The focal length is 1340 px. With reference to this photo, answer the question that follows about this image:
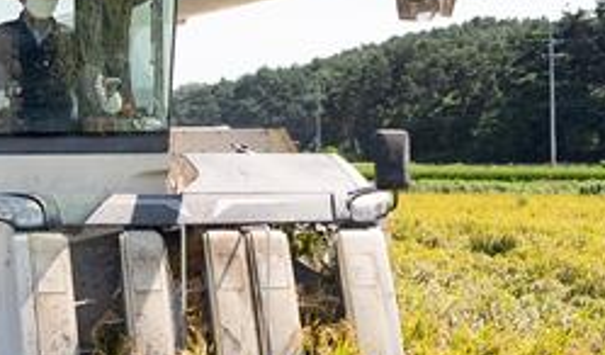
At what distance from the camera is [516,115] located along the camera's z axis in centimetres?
7725

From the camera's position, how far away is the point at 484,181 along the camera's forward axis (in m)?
53.6

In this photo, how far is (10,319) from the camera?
6501 millimetres

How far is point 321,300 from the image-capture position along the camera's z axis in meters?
7.15

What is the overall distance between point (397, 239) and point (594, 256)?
19.0 ft

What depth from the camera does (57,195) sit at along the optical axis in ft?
23.5

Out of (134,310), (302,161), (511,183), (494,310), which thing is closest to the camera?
(134,310)

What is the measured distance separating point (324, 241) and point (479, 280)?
28.0ft

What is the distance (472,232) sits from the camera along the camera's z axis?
2121 centimetres

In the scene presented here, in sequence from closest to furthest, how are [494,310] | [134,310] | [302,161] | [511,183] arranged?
1. [134,310]
2. [302,161]
3. [494,310]
4. [511,183]

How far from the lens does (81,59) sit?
745 centimetres

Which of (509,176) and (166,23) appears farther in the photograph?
(509,176)

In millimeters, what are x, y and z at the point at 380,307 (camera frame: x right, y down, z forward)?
(402, 673, 6920)

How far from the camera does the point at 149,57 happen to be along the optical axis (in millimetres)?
7568

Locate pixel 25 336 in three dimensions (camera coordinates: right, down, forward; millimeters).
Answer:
(-1297, 750, 6393)

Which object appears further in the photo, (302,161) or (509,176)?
(509,176)

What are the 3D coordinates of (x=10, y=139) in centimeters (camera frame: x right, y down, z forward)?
(-153, -19, 722)

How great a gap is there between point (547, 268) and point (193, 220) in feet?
32.9

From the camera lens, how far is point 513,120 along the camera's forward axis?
77.2m

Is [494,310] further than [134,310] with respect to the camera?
Yes

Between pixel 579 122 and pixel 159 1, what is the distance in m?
70.3

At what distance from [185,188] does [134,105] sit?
57 centimetres

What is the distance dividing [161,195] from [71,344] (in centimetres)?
101
